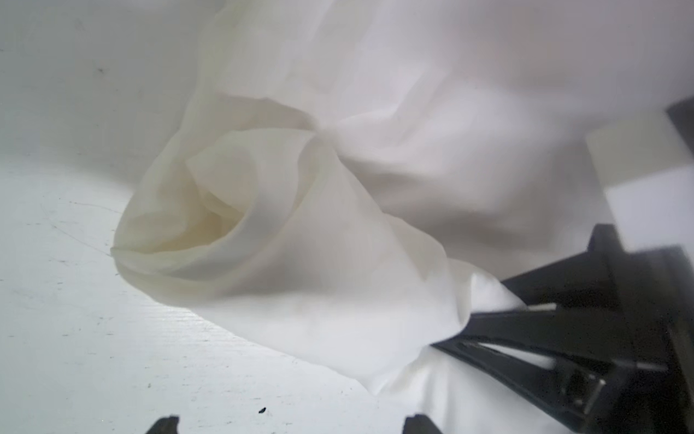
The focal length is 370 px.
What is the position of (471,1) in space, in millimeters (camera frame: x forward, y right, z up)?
(195, 60, 100)

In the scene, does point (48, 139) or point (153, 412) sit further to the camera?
point (153, 412)

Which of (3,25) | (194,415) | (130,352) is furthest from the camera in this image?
(194,415)

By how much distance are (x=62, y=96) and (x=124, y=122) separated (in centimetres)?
2.5

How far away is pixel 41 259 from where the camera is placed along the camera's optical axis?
14.9 centimetres

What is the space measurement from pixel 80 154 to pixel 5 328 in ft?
0.279

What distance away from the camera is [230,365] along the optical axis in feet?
0.643

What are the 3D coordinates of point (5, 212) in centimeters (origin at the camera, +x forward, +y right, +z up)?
(14.0, -14.8, 0.2)

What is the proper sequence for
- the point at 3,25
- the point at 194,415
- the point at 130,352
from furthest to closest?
the point at 194,415 → the point at 130,352 → the point at 3,25

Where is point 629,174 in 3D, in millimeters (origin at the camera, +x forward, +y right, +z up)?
(127, 86, 12)

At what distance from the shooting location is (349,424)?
236 millimetres

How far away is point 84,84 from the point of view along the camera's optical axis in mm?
142

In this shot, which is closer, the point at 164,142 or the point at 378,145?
the point at 164,142

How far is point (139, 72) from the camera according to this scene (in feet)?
0.490

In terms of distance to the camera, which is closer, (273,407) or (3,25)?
(3,25)

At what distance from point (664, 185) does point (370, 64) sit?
117mm

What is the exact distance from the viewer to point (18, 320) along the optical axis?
15.0 cm

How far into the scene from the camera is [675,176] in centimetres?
12.1

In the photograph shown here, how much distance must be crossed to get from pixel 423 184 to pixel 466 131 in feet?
0.113

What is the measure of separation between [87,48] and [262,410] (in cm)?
19.5

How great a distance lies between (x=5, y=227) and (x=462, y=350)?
0.692ft

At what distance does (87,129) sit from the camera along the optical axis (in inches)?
5.75

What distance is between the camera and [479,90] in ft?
0.673
